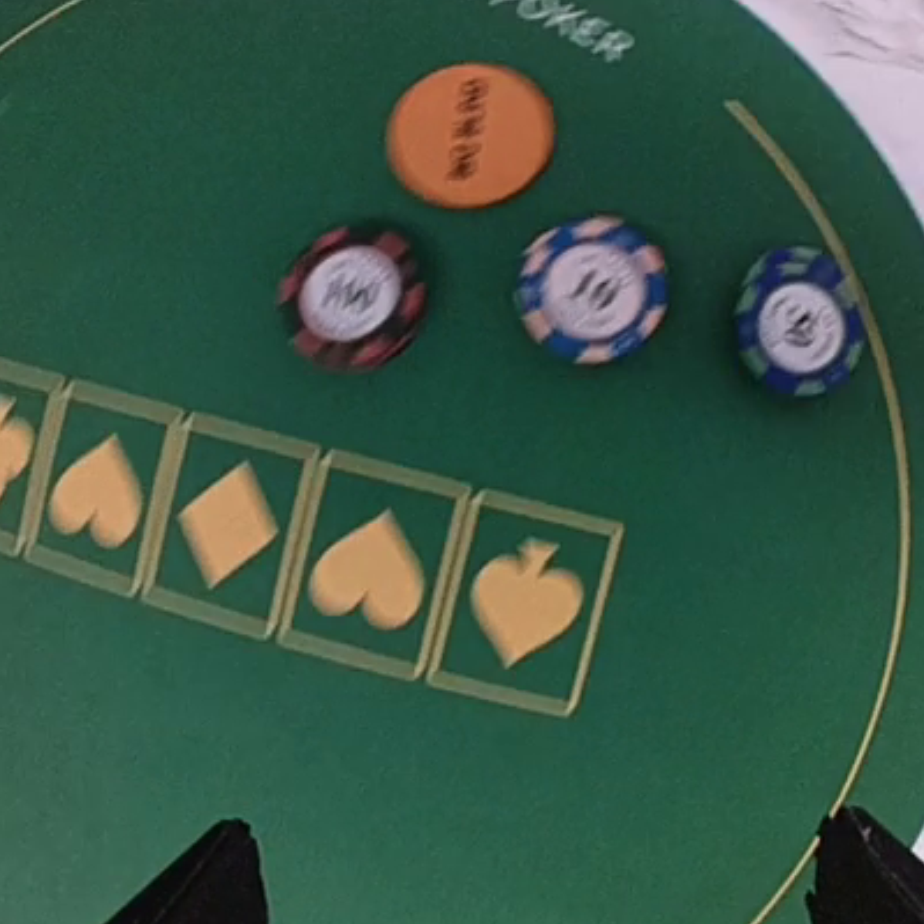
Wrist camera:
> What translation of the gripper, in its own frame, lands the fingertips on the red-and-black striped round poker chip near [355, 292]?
51 millimeters to the left, then 35 millimeters up, then 156 millimeters forward
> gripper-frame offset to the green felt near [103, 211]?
141 millimeters to the left, then 62 millimeters up, then 178 millimeters forward
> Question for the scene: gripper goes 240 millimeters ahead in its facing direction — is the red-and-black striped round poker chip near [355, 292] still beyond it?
no
